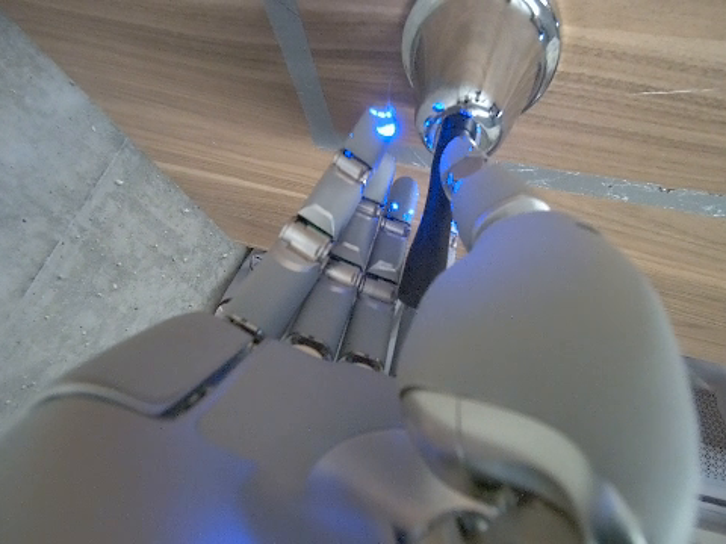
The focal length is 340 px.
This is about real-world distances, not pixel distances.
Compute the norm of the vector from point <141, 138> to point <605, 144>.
39.6 centimeters
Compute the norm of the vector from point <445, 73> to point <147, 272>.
40.8 centimeters
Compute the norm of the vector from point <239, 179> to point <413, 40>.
25.1 centimeters
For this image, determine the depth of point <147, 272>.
41.9 centimeters
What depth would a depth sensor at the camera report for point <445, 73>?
13.7 centimeters
